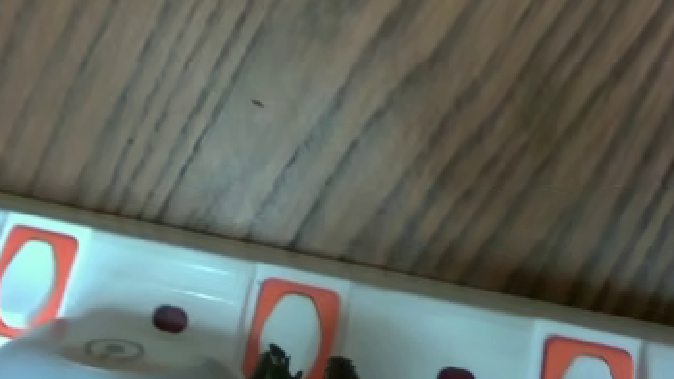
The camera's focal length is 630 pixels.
Operator: How far off is point (484, 187) from point (0, 158), in centimeters? Reply in plain English.
Robot: Point (0, 158) and point (484, 187) sit about 11.5 centimeters from each other.
Operator: Guess how far point (178, 83) is from the lens. Measure in centimeters. Reply in plain English.
Robot: In this image, the depth of point (178, 83) is roughly 14.3 centimeters.
Operator: Please verify whether the lens is less than 12 centimeters from point (74, 106). Yes or no?
Robot: No
Operator: Guess how far point (0, 158) is from the lens. Measure in centimeters. Reply in plain English.
Robot: The estimated depth of point (0, 158) from the camera is 14.9 centimeters.
Operator: How much distance separates the camera from point (484, 187), in centimeters? Reply in plain English.
Robot: The camera's distance to point (484, 187) comes out to 13.8 centimeters.
